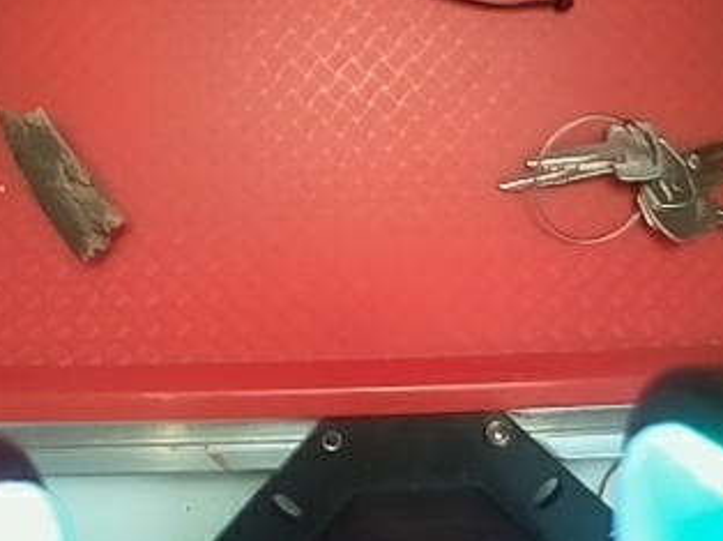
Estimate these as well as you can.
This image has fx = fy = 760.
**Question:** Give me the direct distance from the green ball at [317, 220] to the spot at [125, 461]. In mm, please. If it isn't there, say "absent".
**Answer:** absent

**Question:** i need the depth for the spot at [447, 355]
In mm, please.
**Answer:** Depth: 288 mm.

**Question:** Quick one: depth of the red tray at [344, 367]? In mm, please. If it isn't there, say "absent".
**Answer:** It's about 285 mm away.

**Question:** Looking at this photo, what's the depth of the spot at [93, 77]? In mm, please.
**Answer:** Estimated at 286 mm.

